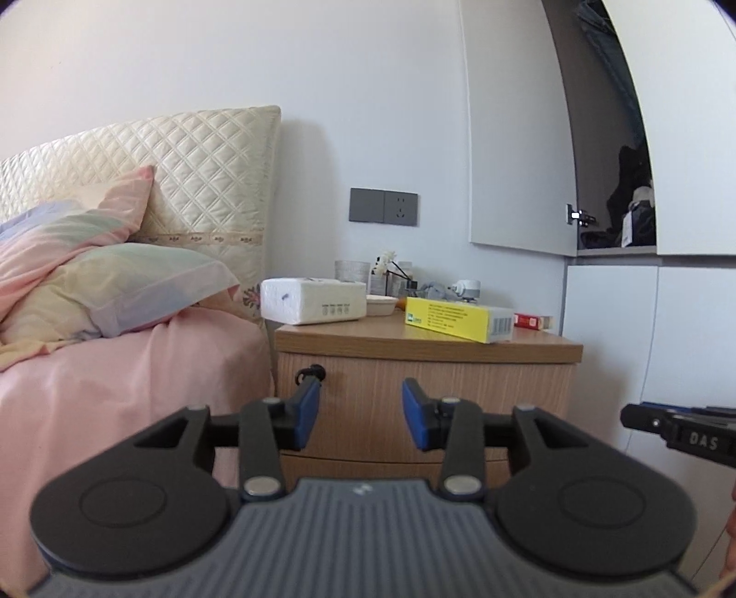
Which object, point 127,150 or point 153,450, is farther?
point 127,150

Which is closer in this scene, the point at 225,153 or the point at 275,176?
the point at 225,153

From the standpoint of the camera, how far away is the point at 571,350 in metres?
0.397

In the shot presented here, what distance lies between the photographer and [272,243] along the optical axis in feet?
2.718

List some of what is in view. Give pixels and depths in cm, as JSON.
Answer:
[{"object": "wooden nightstand", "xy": [460, 377], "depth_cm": 40.7}, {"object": "pillow", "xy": [115, 285], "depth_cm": 34.1}, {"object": "red box", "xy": [532, 321], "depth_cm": 52.9}, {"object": "tabletop", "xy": [368, 332], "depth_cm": 42.6}, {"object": "white tissue pack", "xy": [314, 300], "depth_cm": 44.6}, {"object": "yellow box", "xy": [460, 319], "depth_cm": 42.1}]

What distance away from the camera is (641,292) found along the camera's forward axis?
1.932 feet

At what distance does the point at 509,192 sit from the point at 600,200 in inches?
13.76

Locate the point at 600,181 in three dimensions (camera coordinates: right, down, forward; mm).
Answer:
(756, -403, 851)

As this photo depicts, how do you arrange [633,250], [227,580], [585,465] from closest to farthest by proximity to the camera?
1. [227,580]
2. [585,465]
3. [633,250]

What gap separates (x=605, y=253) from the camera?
0.732m

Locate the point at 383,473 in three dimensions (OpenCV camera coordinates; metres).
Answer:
(0.023, 0.226, 0.420)

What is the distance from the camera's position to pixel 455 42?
803 mm

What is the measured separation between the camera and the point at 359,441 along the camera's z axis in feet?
1.366

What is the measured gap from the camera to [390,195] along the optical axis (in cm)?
84.5

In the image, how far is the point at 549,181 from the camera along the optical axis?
84.6cm

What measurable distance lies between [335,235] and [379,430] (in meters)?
0.553

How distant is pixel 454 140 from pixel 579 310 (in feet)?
1.952

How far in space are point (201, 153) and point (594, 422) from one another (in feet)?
3.888
